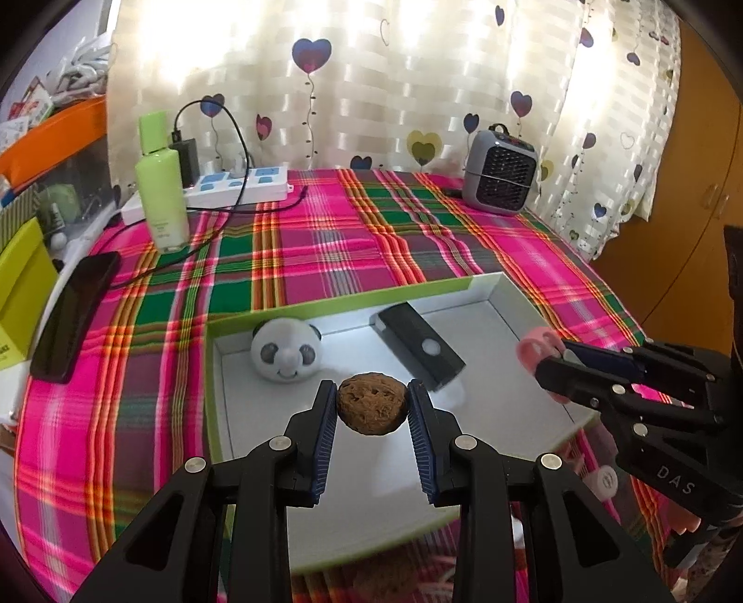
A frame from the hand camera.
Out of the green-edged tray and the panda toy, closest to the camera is the panda toy.
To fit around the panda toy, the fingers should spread 0.048 m.
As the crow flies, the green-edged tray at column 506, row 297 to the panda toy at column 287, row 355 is 0.189 m.
